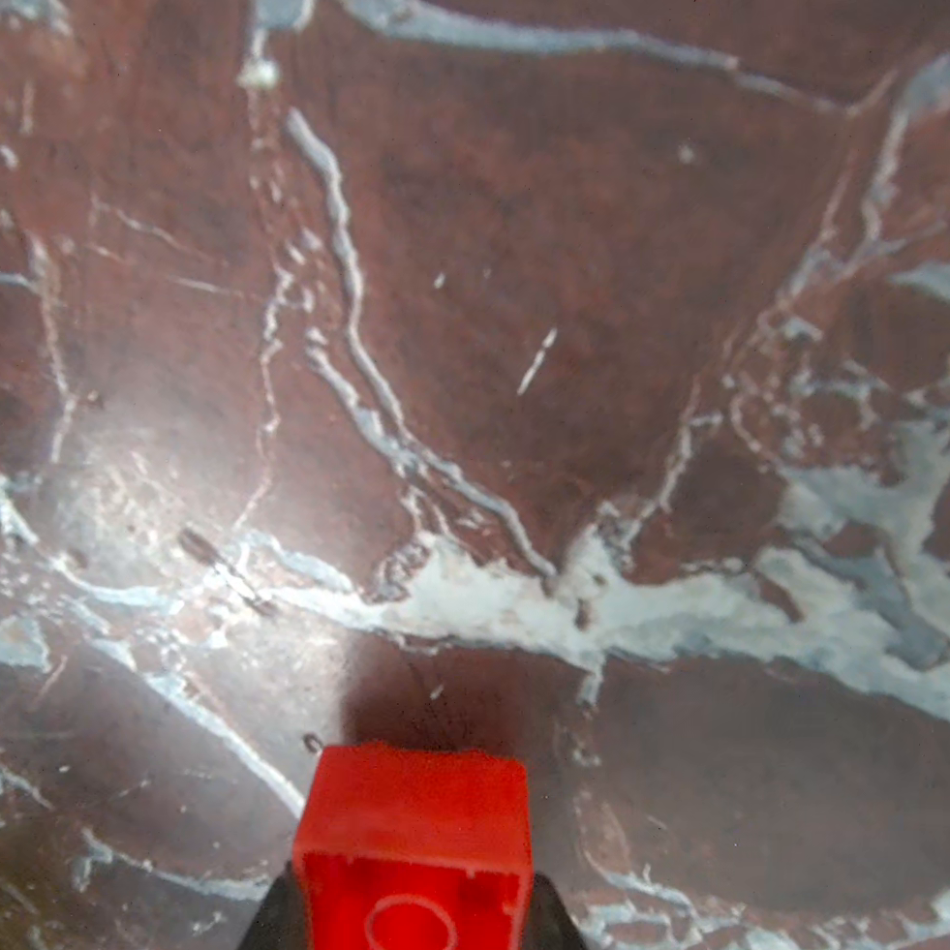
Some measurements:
Q1. distance from camera to the small red brick at (414, 908)?
(A) 19.4 cm
(B) 9.3 cm
A1. (B) 9.3 cm

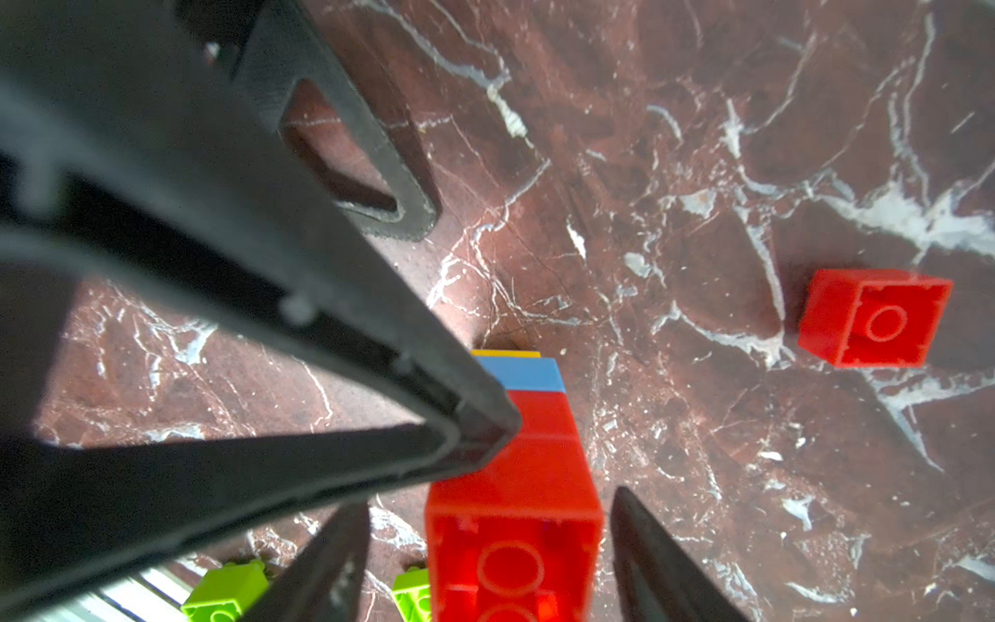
Q2. distance from camera to the loose red brick at (875, 321)?
(A) 13.1 cm
(B) 9.2 cm
A2. (A) 13.1 cm

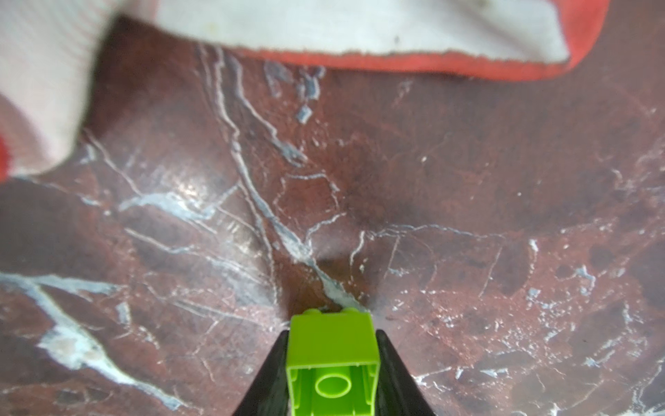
Q3. distance from camera to the loose lime green lego brick at (333, 360)?
(A) 19.3 cm
(B) 30.7 cm
(C) 12.1 cm
(D) 7.6 cm
A3. (D) 7.6 cm

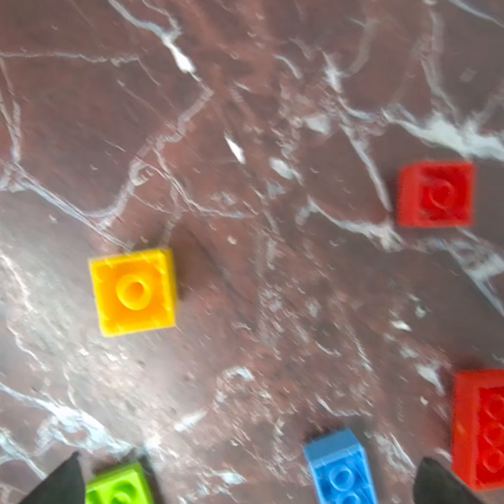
Q4. distance from camera to the orange brick at (133, 291)?
(A) 16.1 cm
(B) 22.8 cm
A4. (A) 16.1 cm

